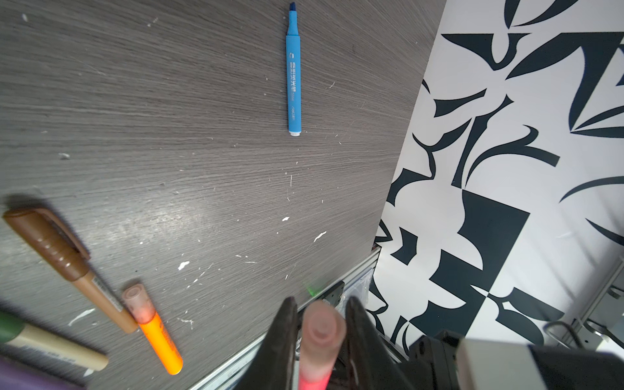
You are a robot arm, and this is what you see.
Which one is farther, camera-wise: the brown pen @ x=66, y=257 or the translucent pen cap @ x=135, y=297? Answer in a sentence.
Of the pair the brown pen @ x=66, y=257 and the translucent pen cap @ x=135, y=297, the one farther out is the translucent pen cap.

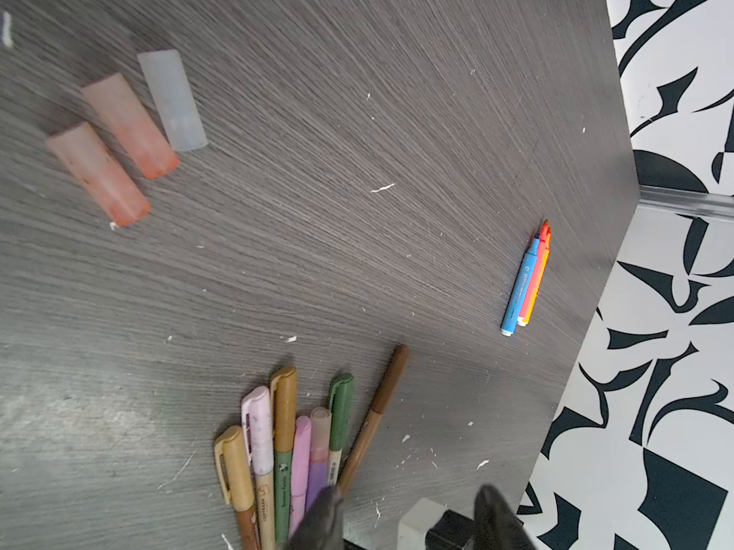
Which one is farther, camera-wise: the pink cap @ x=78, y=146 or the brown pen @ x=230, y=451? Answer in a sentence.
Of the pair the pink cap @ x=78, y=146 and the brown pen @ x=230, y=451, the one farther out is the brown pen.

